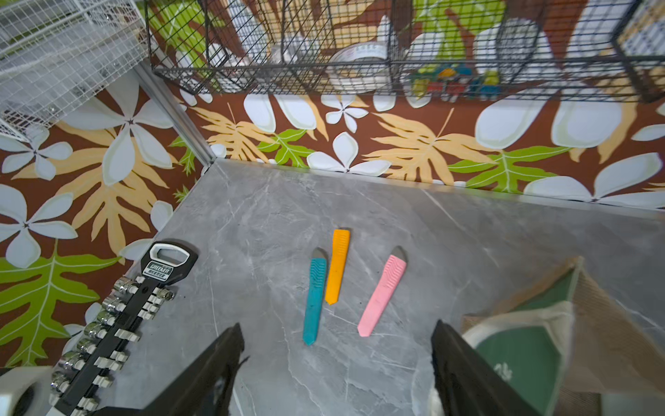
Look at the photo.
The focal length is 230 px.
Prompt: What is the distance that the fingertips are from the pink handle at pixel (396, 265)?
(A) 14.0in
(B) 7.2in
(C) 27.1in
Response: A

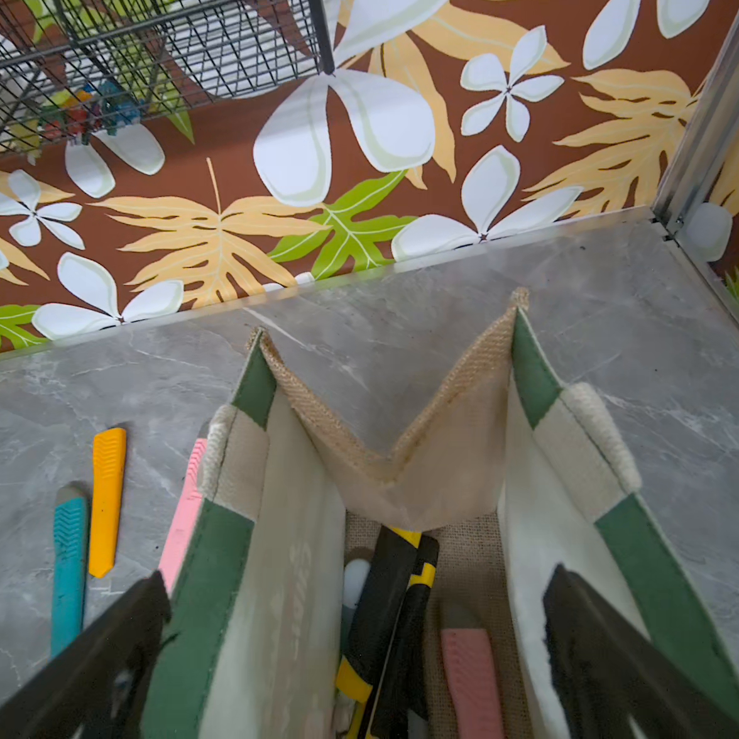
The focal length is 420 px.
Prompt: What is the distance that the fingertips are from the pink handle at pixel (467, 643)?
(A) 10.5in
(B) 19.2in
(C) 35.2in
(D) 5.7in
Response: A

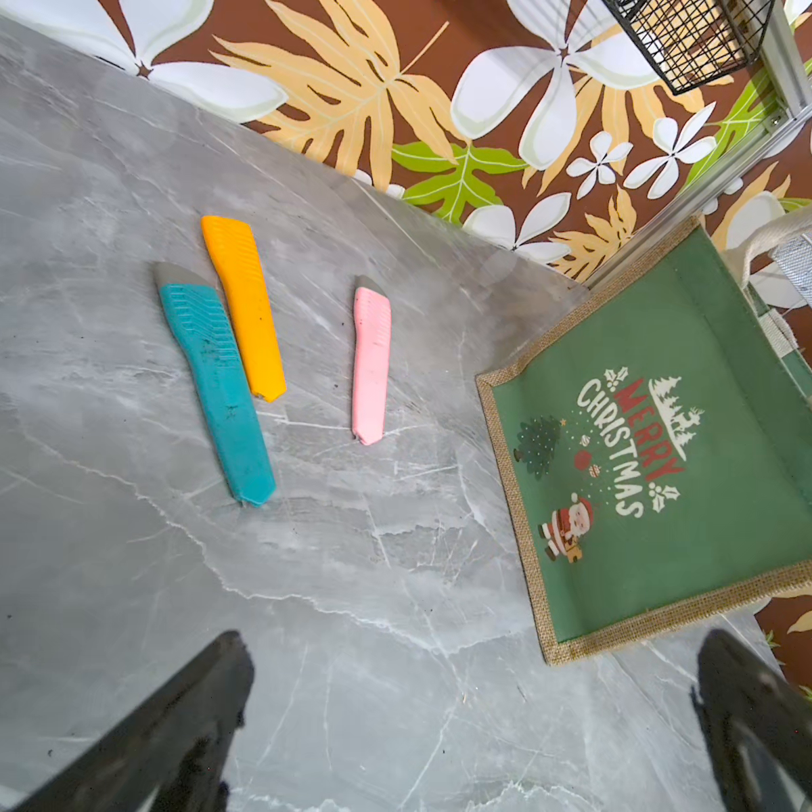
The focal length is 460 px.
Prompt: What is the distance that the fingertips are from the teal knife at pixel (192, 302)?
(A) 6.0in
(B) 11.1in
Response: B

